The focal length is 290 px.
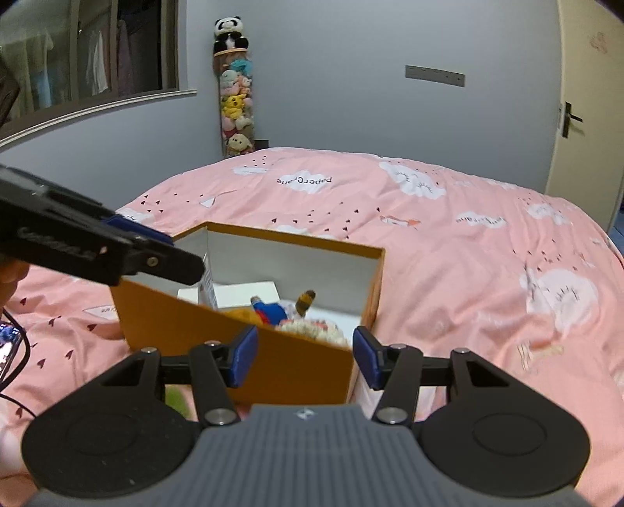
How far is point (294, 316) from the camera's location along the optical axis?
0.356m

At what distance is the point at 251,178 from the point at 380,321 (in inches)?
26.51

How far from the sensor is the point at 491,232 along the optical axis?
638 mm

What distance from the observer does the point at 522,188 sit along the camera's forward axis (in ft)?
3.423

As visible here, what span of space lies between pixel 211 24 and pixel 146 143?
117.8cm

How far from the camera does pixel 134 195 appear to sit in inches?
60.96

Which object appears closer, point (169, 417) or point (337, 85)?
point (169, 417)

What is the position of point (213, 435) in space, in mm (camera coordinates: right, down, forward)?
(-19, 35, 49)

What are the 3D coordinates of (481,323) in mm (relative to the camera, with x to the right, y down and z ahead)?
(220, 77, 317)

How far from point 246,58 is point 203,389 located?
2.508 metres

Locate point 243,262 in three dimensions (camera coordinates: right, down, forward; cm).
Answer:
(-10.4, 0.0, 47.5)

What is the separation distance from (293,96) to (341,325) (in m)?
2.120

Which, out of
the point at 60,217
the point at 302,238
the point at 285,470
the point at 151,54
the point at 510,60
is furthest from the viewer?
the point at 151,54

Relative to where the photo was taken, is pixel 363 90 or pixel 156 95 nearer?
pixel 156 95

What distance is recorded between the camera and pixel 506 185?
1.081 metres

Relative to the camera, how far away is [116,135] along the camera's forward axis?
1310 millimetres

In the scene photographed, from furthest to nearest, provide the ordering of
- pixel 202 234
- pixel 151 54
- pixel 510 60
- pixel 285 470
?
1. pixel 151 54
2. pixel 510 60
3. pixel 202 234
4. pixel 285 470

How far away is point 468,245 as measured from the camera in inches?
19.48

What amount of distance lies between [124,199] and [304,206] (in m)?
1.335

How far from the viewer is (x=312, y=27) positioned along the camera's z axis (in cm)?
166.9

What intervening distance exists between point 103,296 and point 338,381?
370 millimetres

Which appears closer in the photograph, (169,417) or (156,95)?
(169,417)

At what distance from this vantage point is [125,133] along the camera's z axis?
4.475 ft
